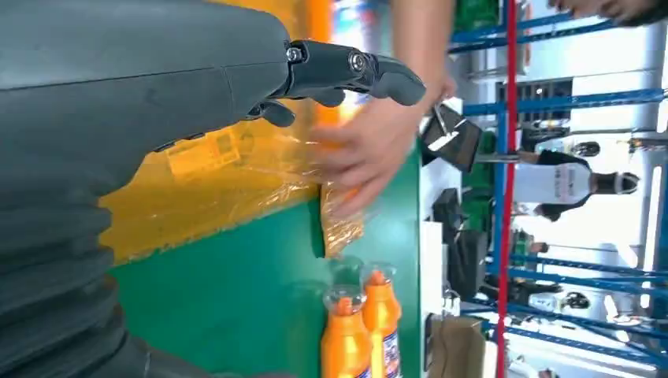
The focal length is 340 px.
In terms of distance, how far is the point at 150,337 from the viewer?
277 mm

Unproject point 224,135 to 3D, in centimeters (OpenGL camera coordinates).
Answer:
(-11.4, 5.4, -33.1)

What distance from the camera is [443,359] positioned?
3.302 feet

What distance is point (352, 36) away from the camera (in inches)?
21.06

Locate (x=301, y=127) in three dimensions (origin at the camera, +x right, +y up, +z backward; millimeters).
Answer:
(-49, 82, -434)

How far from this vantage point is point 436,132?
2.866 ft

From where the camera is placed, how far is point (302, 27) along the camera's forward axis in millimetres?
428

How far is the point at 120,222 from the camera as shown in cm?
25.2

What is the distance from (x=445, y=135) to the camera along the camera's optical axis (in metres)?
0.88

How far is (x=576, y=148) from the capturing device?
3.05 metres

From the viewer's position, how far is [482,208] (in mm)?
2165
